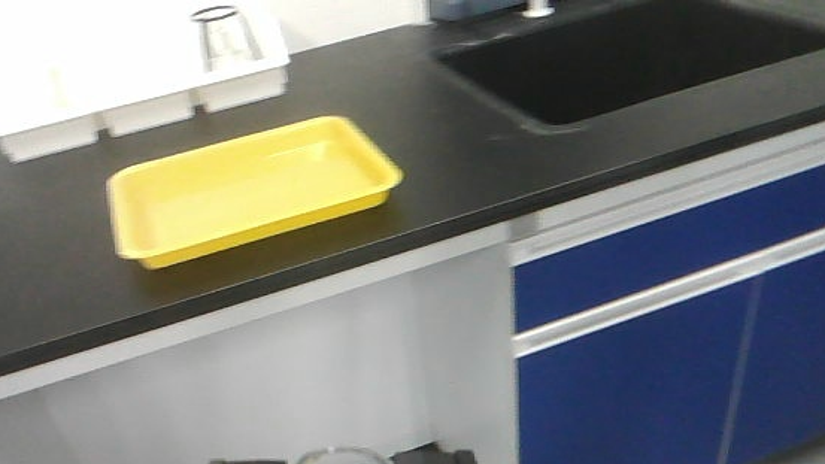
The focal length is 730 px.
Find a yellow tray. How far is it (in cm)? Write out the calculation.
Location: (226, 194)
Edge pixels: (111, 225), (383, 154)
Size in the image = sqrt((383 - 111)^2 + (225 - 154)^2) = 281 px
Physical size ≈ 32.6 cm
Distance = focal length * physical size / size in the image = 730 * 32.6 / 281 = 84.7 cm
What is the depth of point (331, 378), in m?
1.338
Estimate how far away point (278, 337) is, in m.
1.255
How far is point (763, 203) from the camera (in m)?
0.962
